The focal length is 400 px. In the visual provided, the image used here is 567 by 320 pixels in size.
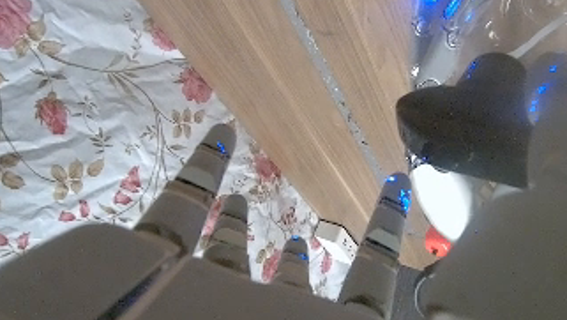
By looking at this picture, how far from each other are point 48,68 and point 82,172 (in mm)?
121

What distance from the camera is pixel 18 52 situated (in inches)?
19.90

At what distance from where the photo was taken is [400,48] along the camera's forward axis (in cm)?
40.8

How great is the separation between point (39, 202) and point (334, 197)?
50.1 centimetres

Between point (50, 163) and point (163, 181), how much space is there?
14.8 centimetres

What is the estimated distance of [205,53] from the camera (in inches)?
24.14

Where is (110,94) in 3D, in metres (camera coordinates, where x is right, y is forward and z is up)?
(-0.228, 0.578, 0.079)

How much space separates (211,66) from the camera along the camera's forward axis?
0.631 meters

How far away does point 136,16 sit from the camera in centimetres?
59.6

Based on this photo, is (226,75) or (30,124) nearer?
(30,124)

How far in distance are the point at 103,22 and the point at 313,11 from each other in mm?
299

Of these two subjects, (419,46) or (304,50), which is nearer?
(419,46)

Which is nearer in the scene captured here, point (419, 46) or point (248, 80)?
point (419, 46)

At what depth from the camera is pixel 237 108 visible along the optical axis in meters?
0.709

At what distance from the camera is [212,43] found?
0.580m

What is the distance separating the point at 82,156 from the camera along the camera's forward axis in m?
0.551

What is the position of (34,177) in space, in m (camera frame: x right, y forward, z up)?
(-0.292, 0.516, -0.022)
